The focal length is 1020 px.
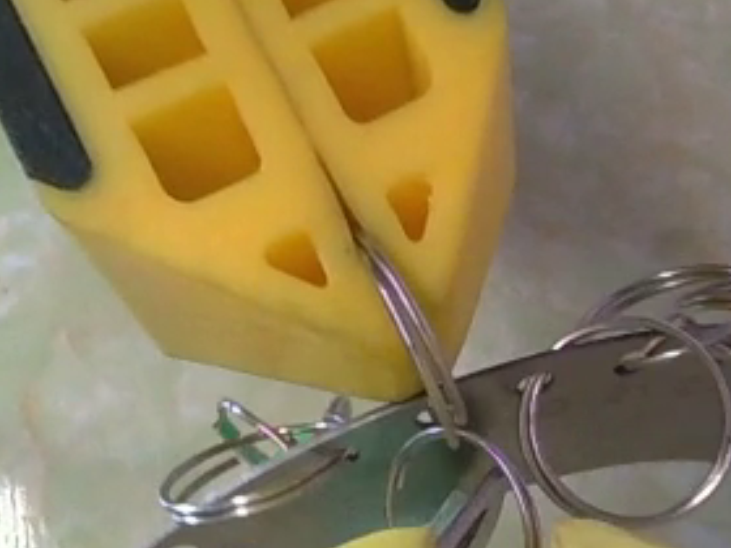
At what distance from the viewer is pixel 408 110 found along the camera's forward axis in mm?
101

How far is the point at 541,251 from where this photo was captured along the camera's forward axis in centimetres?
34.7

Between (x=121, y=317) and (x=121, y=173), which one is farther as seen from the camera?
(x=121, y=317)

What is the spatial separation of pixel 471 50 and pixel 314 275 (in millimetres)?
28

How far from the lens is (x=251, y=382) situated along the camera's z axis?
32.9 cm

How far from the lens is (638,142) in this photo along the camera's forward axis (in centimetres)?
36.9

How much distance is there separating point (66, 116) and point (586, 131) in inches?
11.66

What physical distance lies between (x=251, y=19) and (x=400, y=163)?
0.83 inches

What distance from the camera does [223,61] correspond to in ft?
0.332

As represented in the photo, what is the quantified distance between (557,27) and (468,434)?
324mm

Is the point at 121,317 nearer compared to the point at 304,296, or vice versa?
the point at 304,296

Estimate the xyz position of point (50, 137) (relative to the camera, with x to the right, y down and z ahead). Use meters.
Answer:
(-0.030, -0.013, 0.100)

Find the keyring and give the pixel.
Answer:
(729, 434)

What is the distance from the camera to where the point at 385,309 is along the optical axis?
0.099 metres

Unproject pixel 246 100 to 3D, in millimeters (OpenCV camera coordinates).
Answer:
(-12, -17, 101)

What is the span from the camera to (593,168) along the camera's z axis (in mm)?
363

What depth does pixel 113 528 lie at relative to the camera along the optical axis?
309 mm

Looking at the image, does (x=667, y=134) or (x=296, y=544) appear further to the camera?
(x=667, y=134)
